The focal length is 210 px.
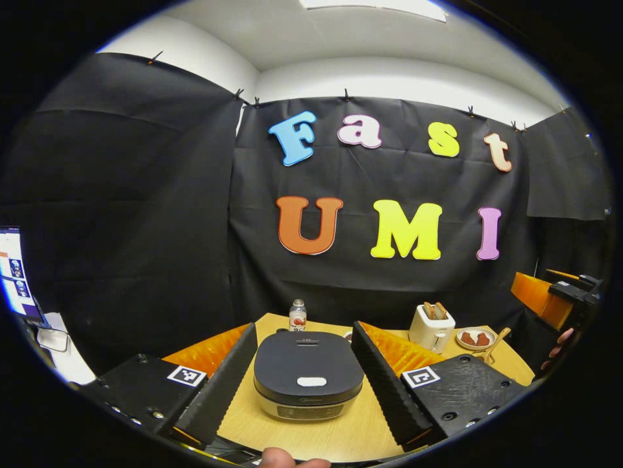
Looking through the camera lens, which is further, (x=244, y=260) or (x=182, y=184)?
(x=244, y=260)

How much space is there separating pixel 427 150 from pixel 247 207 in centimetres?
92.6

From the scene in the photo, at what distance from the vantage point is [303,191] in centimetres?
92.9

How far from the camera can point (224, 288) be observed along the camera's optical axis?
94.1 cm

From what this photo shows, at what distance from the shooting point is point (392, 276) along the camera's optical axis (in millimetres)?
861

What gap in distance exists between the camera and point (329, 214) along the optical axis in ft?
2.98

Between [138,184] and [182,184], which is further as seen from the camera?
[182,184]

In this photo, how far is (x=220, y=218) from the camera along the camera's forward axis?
922 mm

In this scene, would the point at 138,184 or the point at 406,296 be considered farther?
the point at 406,296

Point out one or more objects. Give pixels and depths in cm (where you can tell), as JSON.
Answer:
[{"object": "cooker", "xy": [308, 376]}, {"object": "table", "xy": [352, 435]}, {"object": "bottle", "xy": [298, 315], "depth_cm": 64.3}, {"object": "toaster", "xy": [431, 327], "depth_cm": 51.6}, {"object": "wooden spoon", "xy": [496, 341]}]

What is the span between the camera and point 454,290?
0.79 meters

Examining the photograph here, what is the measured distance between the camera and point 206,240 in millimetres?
862

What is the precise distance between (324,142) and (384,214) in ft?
1.56

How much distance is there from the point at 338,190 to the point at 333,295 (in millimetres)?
539

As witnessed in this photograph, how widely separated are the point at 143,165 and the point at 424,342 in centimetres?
126.1

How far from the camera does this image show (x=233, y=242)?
3.178ft

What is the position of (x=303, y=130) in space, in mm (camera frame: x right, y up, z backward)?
(-41, 588, -919)

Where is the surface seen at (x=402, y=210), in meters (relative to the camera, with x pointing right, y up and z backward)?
(0.406, 0.118, -0.856)
